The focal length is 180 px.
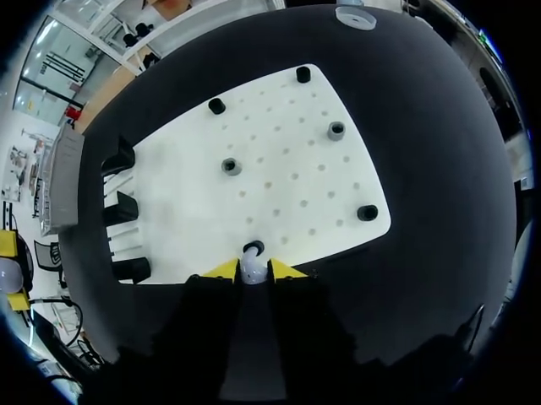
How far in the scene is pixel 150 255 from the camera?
5.74 inches

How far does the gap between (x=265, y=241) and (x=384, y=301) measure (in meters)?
0.112

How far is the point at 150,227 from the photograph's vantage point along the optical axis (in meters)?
0.149

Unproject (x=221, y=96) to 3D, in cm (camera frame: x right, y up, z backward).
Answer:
(-3.6, 9.4, -14.7)

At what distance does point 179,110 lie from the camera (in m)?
0.166

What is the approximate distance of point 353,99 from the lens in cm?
12.4

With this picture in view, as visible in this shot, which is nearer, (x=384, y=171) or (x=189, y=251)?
(x=384, y=171)

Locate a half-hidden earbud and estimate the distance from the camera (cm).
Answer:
[251,267], 9.8 cm

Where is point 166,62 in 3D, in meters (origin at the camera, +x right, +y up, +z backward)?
(-0.148, 0.214, -0.195)

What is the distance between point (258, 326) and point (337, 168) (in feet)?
0.462

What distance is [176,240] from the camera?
5.50 inches

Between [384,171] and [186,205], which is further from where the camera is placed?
[186,205]

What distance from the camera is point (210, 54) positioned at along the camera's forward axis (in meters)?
0.171

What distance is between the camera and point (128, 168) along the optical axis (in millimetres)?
161

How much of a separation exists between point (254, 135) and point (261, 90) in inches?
1.82

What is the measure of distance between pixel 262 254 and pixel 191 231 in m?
0.061

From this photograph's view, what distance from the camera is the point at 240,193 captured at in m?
0.131

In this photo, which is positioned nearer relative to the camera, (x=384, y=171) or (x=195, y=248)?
(x=384, y=171)
